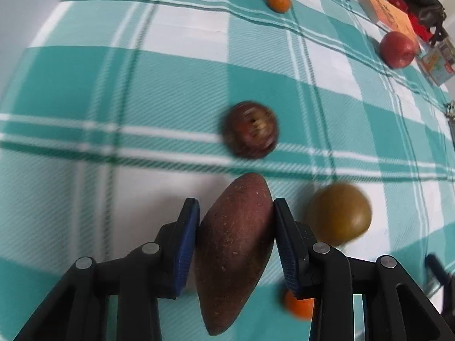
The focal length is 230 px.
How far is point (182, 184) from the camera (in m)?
0.145
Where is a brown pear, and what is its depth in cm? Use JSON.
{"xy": [339, 214], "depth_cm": 12.9}
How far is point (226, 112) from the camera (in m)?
0.175
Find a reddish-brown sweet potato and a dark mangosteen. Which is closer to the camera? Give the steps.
Reddish-brown sweet potato: pixel (233, 253), depth ≈ 9.3 cm
Dark mangosteen: pixel (251, 135), depth ≈ 15.1 cm
Compare the depths: 9.3 < 15.1
Answer: reddish-brown sweet potato
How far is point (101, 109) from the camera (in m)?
0.144
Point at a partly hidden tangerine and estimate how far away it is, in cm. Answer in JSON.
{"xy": [298, 305], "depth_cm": 11.7}
